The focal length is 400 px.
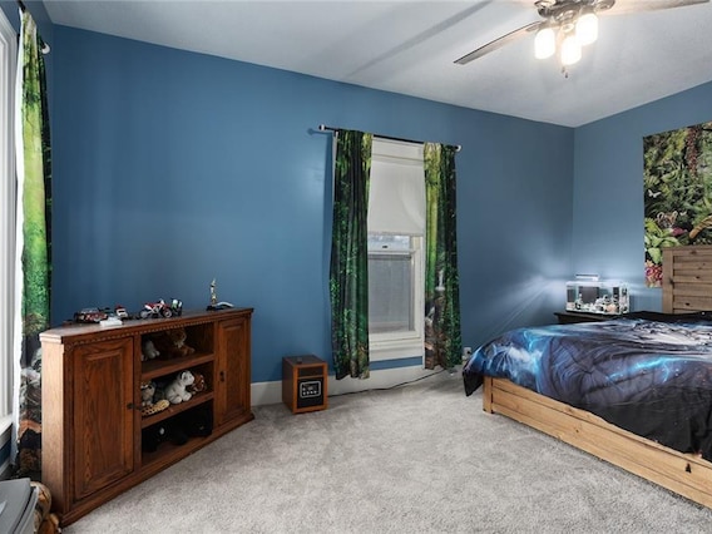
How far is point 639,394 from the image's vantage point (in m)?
2.03

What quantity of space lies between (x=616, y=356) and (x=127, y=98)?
3436mm

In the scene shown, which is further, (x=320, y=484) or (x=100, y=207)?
(x=100, y=207)

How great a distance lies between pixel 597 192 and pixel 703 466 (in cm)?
323

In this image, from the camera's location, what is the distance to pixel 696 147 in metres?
3.61

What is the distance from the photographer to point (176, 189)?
9.38 ft

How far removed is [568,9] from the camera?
6.57 feet

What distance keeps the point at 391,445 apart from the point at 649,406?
1348mm

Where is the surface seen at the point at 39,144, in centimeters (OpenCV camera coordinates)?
(-155, -60, 192)

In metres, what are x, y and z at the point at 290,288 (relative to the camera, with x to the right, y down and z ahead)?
(-0.54, 0.18, 3.25)

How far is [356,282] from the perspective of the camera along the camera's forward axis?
11.0 ft

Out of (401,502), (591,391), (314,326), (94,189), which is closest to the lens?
(401,502)

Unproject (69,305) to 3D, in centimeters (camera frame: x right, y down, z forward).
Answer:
(-188, 25, 258)

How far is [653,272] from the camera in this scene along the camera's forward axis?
3.88 metres

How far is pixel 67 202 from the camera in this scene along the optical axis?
2.56 meters

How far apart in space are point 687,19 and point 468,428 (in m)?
2.94

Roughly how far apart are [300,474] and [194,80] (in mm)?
2743

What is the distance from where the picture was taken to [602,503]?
1.90m

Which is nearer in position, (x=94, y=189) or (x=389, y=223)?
(x=94, y=189)

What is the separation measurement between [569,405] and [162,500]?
2.24 m

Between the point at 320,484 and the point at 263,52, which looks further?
the point at 263,52

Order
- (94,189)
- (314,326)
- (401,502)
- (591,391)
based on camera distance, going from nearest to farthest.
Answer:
(401,502)
(591,391)
(94,189)
(314,326)

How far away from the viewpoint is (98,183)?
2.64 metres
